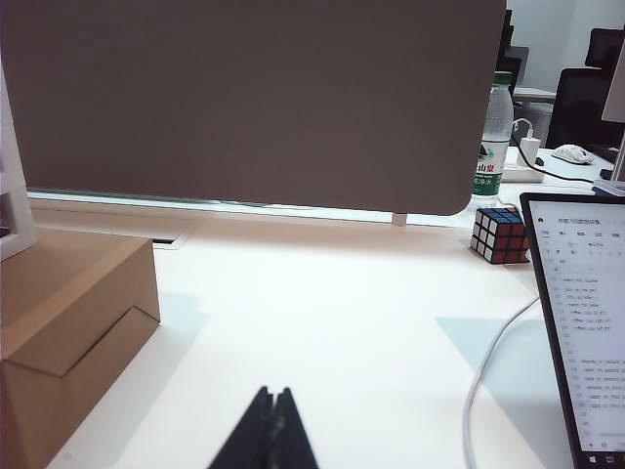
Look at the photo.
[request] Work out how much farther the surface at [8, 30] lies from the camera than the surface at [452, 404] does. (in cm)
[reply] 25 cm.
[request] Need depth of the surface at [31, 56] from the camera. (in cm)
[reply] 61 cm.
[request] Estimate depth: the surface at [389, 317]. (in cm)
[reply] 46 cm.
